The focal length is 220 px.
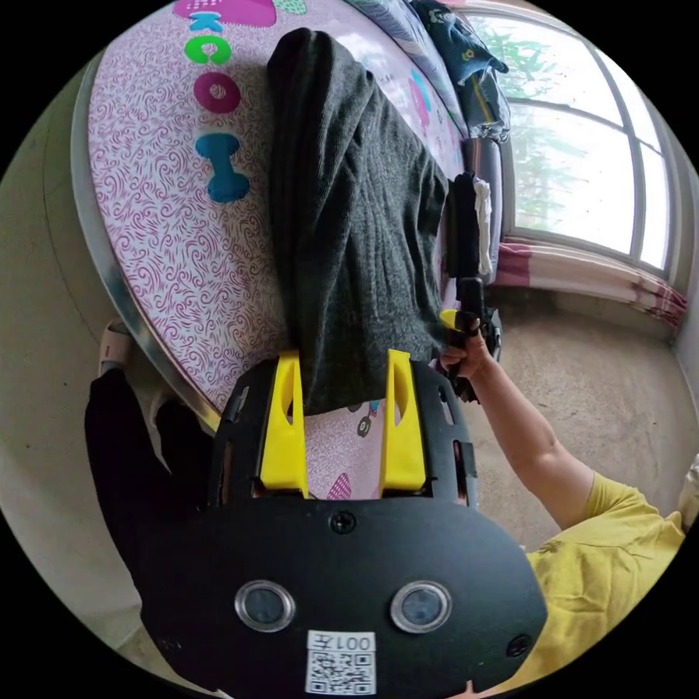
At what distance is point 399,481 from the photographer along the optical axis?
6.3 cm

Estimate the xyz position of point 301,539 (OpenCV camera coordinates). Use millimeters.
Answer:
(-12, 46, 41)

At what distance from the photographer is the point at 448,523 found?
0.144 ft

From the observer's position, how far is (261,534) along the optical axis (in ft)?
0.134

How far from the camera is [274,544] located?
0.039 m

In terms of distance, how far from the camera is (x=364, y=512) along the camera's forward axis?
48mm

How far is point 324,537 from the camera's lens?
4.2 cm

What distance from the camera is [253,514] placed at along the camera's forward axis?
0.045 m

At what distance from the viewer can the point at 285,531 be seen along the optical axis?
0.139 ft

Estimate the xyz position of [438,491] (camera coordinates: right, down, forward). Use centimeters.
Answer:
(2.9, 4.5, 5.8)

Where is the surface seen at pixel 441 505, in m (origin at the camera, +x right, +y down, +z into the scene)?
(0.026, 0.043, 0.049)

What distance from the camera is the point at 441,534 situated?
4.2 centimetres
